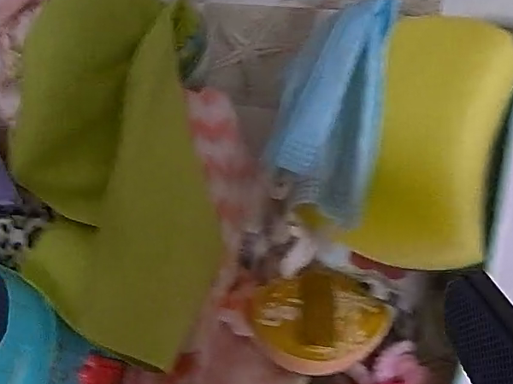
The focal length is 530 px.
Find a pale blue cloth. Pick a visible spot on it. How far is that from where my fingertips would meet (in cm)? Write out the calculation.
Where the fingertips would meet: at (224, 259), depth ≈ 12.9 cm
Pale blue cloth: at (327, 128), depth ≈ 17.7 cm
Ahead = object depth - fingertip depth = 17.7 - 12.9 = 4.8 cm
Right of the fingertips ≈ 3.6 cm
Down from the fingertips ≈ -3.2 cm
Straight-line distance = √(ahead² + right² + down²) = √(4.8² + 3.6² + (-3.2)²) = 6.8 cm
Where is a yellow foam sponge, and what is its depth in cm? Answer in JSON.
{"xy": [451, 71], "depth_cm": 18.0}
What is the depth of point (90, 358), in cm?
18.2
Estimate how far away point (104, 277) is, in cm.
15.1
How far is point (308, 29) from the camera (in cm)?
26.9
